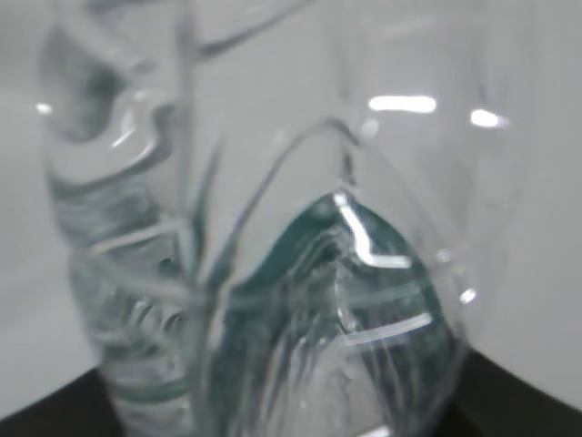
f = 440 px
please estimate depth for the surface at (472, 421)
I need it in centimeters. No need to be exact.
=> I'd estimate 6cm.
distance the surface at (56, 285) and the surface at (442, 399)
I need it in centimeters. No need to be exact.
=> Somewhere around 20cm.
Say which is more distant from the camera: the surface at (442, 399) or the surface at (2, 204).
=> That's the surface at (2, 204).
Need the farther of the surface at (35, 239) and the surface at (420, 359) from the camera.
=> The surface at (35, 239) is deeper.
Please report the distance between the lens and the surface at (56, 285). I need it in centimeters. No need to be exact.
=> The depth is 22cm.
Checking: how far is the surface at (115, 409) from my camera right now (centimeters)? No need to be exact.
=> The depth is 6cm.
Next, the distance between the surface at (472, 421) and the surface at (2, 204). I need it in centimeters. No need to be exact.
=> 19cm or so.
